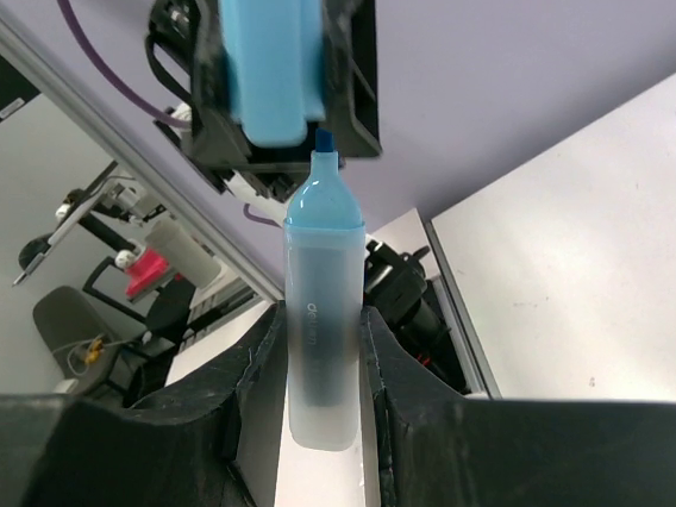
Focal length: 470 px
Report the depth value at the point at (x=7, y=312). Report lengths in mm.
about 2474 millimeters
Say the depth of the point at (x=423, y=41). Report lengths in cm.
about 66.4 centimeters
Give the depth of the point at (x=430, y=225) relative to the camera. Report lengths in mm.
about 783 millimeters
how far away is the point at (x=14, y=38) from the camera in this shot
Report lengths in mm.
about 610 millimeters
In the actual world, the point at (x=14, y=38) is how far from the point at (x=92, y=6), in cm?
about 10.9 centimeters
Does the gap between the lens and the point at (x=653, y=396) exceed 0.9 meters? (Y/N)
N
